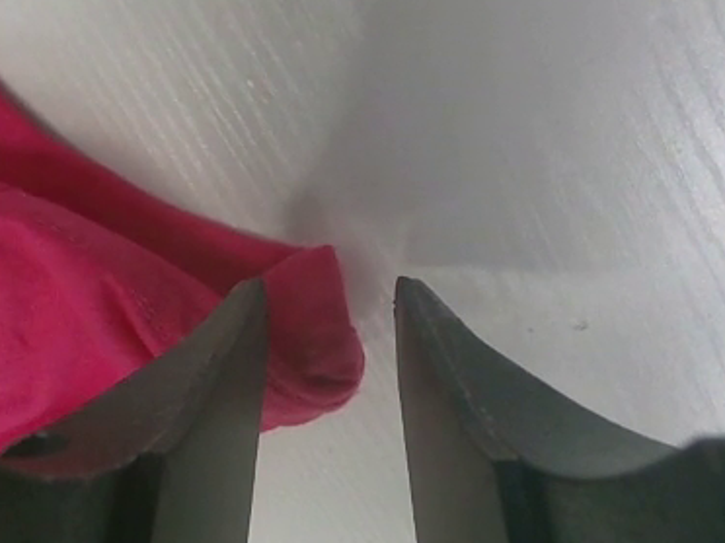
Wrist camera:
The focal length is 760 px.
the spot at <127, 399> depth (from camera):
8.9 cm
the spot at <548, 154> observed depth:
14.2 cm
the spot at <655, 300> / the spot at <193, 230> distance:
9.8 cm
